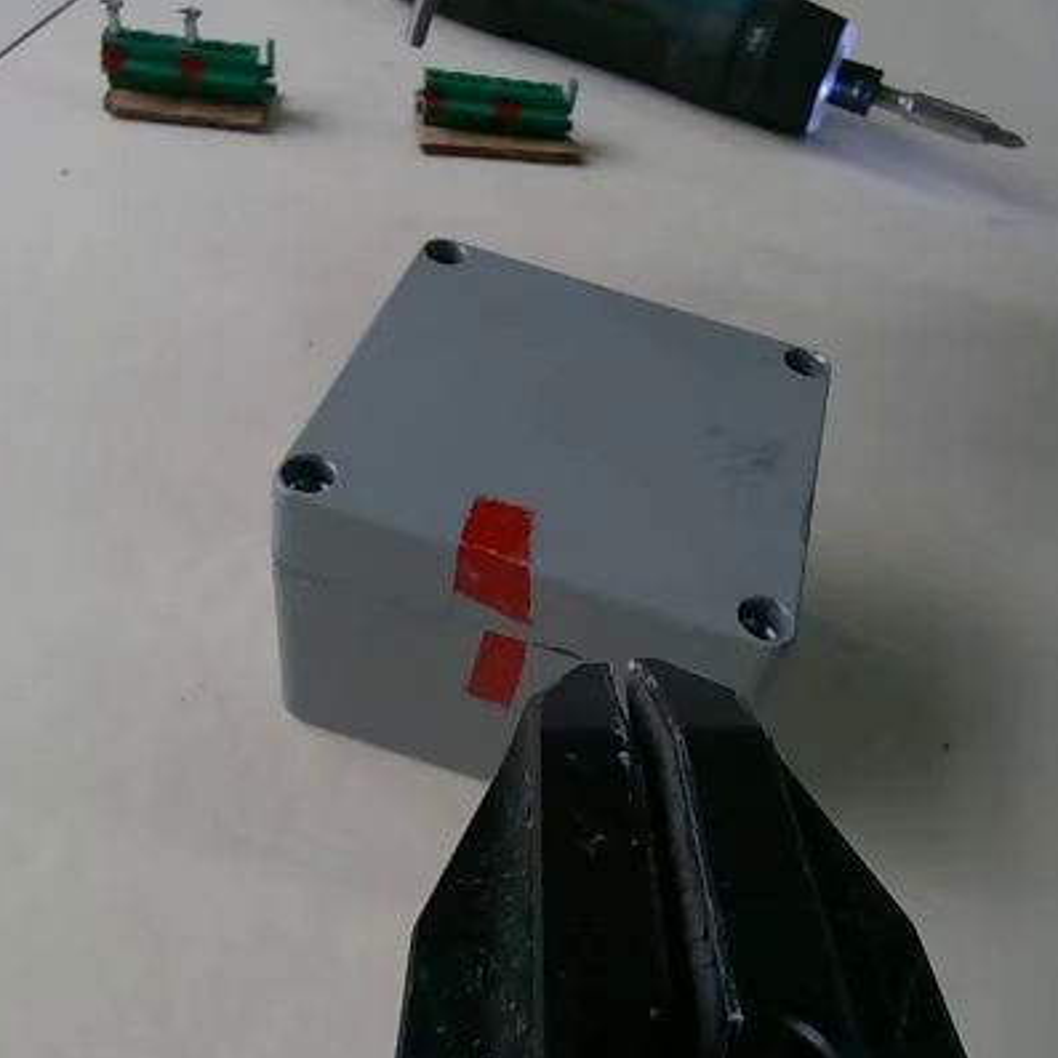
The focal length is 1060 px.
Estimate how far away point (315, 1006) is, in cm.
15.5
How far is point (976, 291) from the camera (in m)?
0.318
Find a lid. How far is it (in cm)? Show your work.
Pixel: (566, 430)
Edges: (327, 393), (803, 533)
Size in the image = √((803 - 327)² + (533 - 393)²) = 496 px
Real size ≈ 7.5 cm
Distance from the camera = focal length · real size / size in the image = 1060 · 7.5 / 496 = 16.0 cm
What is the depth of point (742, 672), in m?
0.144
